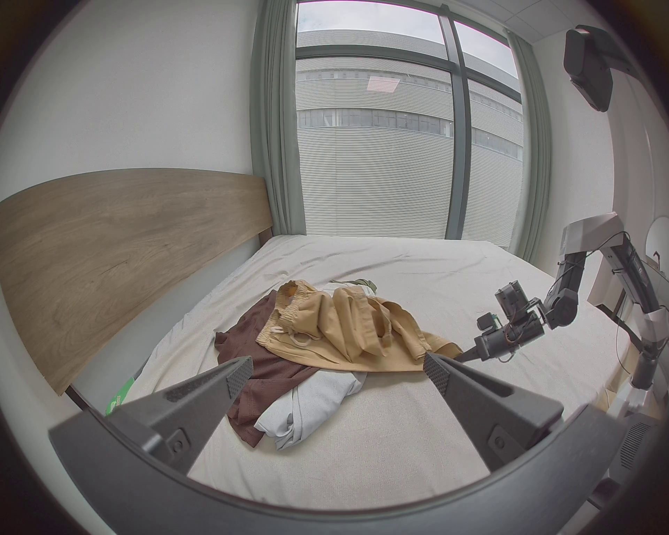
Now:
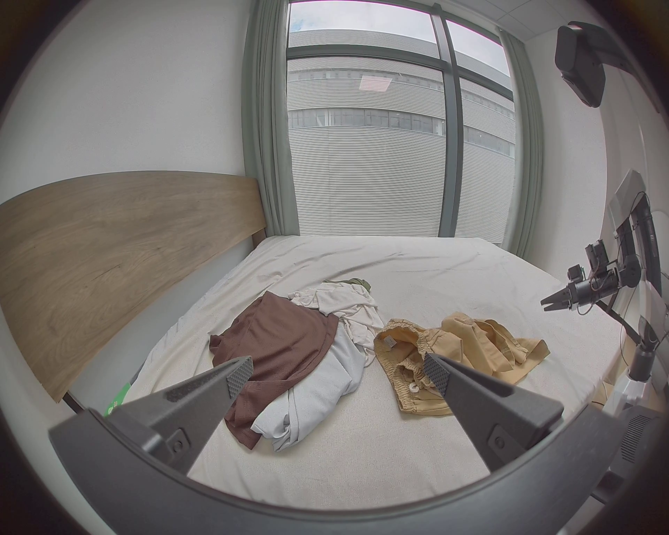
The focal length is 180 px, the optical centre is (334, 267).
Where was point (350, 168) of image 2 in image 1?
[357, 168]
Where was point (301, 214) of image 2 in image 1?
[308, 213]
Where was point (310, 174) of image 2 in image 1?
[316, 174]
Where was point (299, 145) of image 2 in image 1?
[305, 144]
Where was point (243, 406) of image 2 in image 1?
[246, 404]
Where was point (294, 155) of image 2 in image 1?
[301, 155]
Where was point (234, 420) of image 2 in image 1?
[237, 417]
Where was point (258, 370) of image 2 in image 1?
[263, 369]
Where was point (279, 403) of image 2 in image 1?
[283, 402]
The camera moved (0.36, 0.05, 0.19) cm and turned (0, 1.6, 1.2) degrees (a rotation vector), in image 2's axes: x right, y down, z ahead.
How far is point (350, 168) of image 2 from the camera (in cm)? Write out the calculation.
Same point in image 1: (357, 168)
Lens distortion: too large to triangulate
Depth by eye: about 134.0 cm
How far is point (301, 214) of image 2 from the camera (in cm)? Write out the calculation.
Same point in image 1: (308, 213)
Lens distortion: small
Without the rotation = (308, 213) rotated by (0, -1.6, -1.2) degrees = (302, 213)
Parallax in x = 302 - 301 = 1 px, too small to triangulate
Depth by eye: about 145.4 cm
